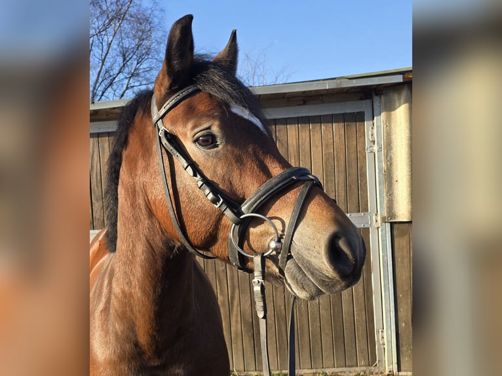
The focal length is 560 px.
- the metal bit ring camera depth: 919 mm
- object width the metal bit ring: 78 mm
